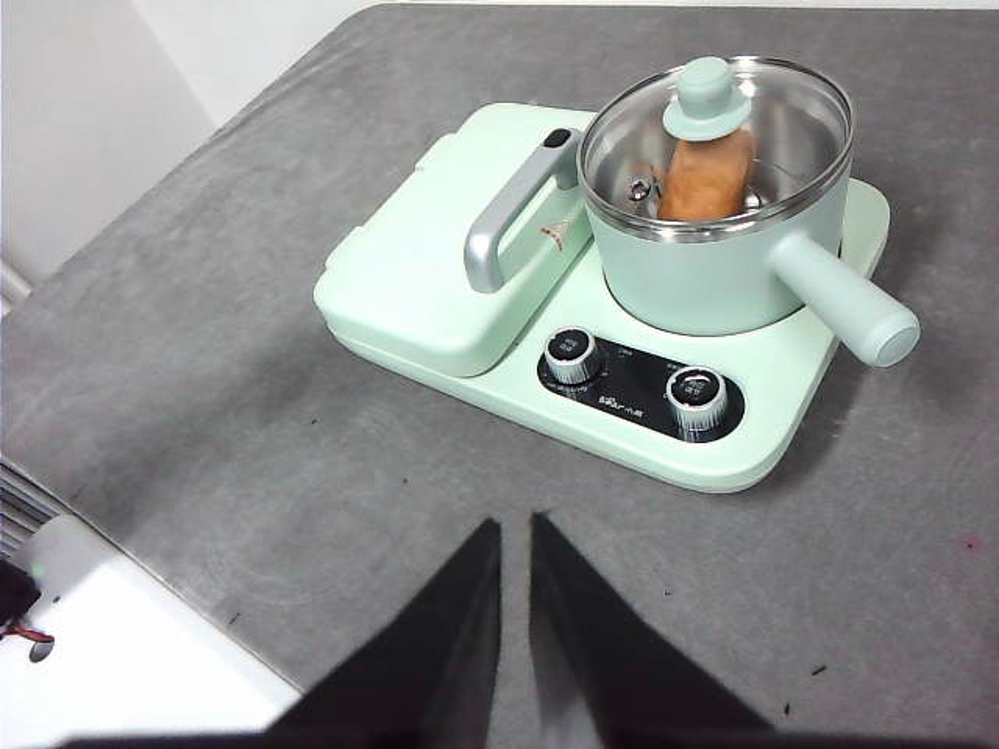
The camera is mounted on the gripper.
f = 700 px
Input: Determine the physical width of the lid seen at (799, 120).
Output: 9.6 centimeters
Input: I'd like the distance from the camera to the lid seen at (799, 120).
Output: 42.0 centimeters
